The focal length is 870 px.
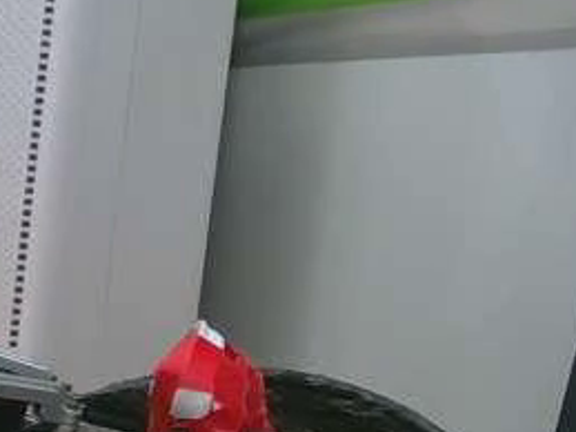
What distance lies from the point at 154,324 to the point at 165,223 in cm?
13.9

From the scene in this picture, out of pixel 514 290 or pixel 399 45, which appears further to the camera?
pixel 399 45

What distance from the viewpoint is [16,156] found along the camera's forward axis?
107.8 centimetres

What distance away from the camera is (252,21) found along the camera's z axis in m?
1.57

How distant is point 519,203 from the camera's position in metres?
1.17

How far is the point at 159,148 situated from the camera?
1148 millimetres

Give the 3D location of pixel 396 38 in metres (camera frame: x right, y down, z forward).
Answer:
(0.156, -0.260, 1.331)

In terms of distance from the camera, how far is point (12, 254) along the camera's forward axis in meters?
1.07

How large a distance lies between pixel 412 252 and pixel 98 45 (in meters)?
0.53

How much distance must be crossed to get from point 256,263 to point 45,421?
1137mm

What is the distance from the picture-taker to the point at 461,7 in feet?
4.11

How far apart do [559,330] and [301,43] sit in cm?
64.2

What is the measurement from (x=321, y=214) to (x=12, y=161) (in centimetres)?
52.4

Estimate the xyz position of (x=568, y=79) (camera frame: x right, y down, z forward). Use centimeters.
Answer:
(34.0, -16.7, 113.2)

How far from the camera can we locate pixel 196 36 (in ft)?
3.85

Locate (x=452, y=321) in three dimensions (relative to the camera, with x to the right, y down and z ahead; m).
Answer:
(0.221, 0.145, 1.225)

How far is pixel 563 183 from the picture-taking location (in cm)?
112.6

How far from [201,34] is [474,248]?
0.47 metres

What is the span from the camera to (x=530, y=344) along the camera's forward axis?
1.14 metres

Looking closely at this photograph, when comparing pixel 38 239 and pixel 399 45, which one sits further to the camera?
pixel 399 45
